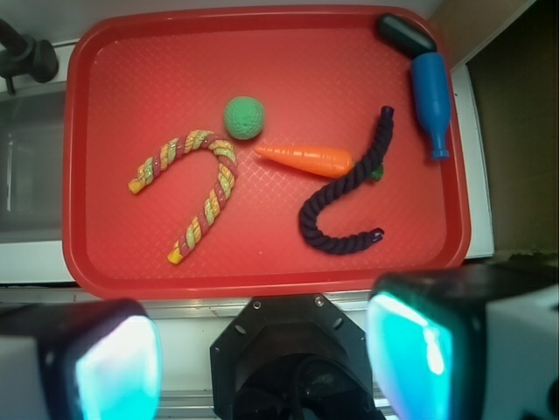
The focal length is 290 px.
Camera distance of the red tray near x=97, y=52? Answer: 0.291 m
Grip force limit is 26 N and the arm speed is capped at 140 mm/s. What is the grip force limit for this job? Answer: The grip force limit is 26 N.
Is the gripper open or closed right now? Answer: The gripper is open, with a wide gap between its two fingers.
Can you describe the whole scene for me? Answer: A red tray holds several objects, including a carrot, a green ball, two twisted ropes, a blue bottle-shaped item and a dark green rounded item. There is a grey sink-like area with a dark fitting to the left of the tray. Parts of the gripper show along the bottom of the view.
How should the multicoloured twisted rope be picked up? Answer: Grip it across its thickness at one point on the rope and lift slowly, since it may bend or swing.
